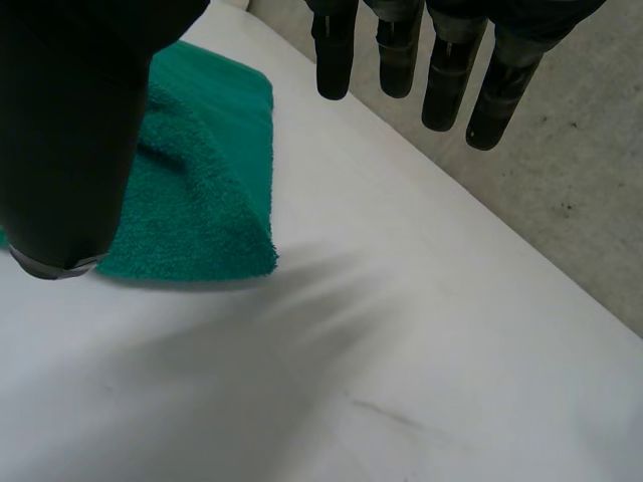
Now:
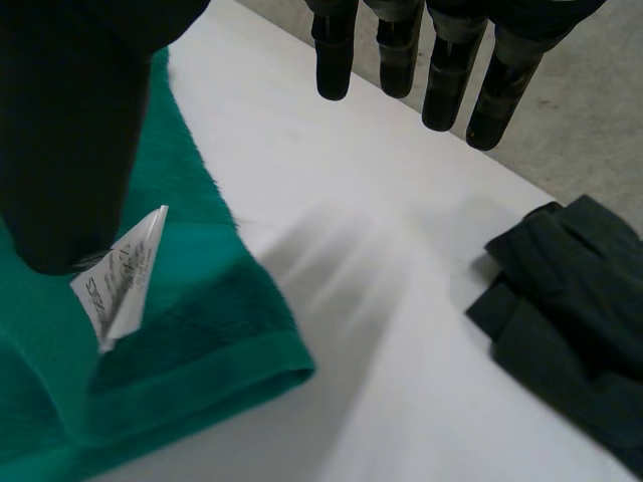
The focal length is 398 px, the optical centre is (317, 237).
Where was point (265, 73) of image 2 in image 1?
[412, 205]
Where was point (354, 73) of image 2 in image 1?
[488, 209]
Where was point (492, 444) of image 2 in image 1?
out of view
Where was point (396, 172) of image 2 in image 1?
[552, 355]
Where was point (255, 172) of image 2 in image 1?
[415, 343]
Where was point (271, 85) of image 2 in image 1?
[419, 221]
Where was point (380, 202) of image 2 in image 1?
[544, 402]
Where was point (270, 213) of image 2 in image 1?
[434, 410]
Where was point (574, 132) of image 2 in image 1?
out of view
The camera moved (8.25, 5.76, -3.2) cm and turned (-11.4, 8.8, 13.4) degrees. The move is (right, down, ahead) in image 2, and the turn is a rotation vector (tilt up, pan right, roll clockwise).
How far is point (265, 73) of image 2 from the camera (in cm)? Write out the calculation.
In image 1: (412, 205)
Lens distortion: small
Corrected for the turn = (412, 205) rotated by (11.4, -8.8, -13.4) degrees = (333, 110)
Shift in x = 333 - 265 = 68 px
Pixels from centre = 333 - 317 = 16 px
Depth = (focal length · move right - pixels from centre · move ahead) / shift = (398 · 8.25 - 16 · (-3.2)) / 68 = (3283.5 - (-51.2)) / 68 = 3334.7 / 68 = 49.0 cm
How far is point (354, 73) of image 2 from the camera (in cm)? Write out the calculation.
In image 1: (488, 209)
Lens distortion: small
Corrected for the turn = (488, 209) rotated by (11.4, -8.8, -13.4) degrees = (406, 99)
Shift in x = 406 - 354 = 52 px
Pixels from centre = 406 - 317 = 89 px
Depth = (focal length · move right - pixels from centre · move ahead) / shift = (398 · 8.25 - 89 · (-3.2)) / 52 = (3283.5 - (-284.8)) / 52 = 3568.3 / 52 = 68.6 cm
